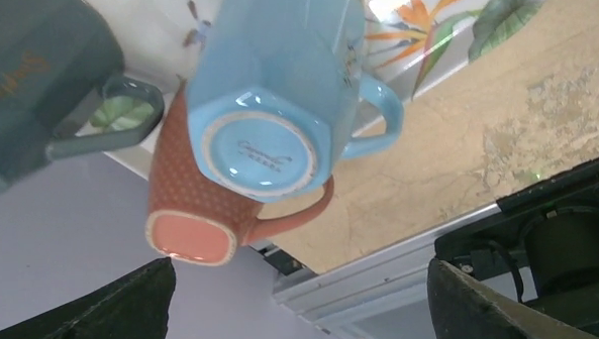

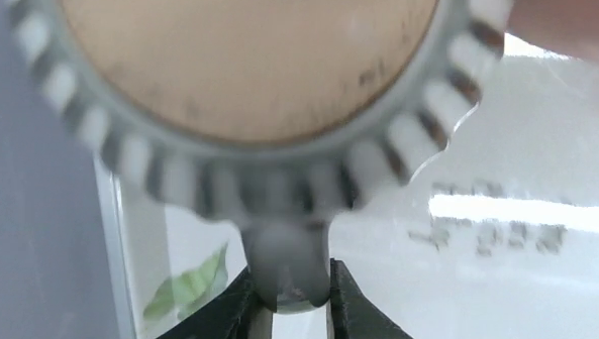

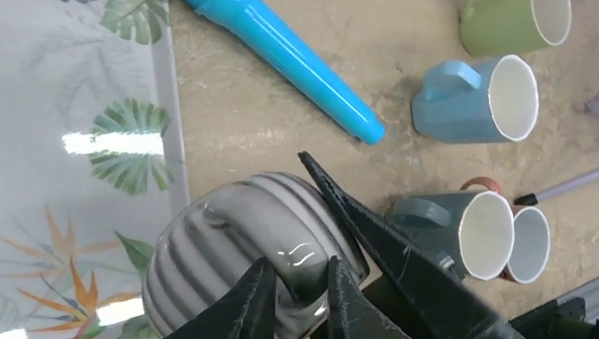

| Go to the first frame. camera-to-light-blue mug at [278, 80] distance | 16.2cm |
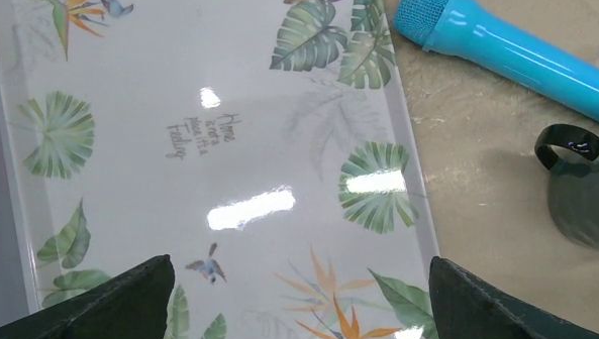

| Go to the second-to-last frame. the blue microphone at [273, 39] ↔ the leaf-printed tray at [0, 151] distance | 20.8cm |
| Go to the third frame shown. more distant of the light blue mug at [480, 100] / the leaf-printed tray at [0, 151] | the light blue mug |
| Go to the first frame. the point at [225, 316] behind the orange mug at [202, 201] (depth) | 19.0cm |
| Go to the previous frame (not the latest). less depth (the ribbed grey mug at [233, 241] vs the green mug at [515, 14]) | the ribbed grey mug |
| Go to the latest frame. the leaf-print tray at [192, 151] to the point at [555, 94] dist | 28.1cm |
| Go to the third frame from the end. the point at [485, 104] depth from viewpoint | 14.3cm |
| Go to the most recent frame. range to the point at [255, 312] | 33.5cm |
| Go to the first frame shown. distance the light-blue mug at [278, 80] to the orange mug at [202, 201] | 9.4cm |
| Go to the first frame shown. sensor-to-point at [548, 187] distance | 31.4cm |
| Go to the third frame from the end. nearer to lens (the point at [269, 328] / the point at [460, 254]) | the point at [269, 328] |
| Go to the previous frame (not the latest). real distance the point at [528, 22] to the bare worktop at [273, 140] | 29.8cm |
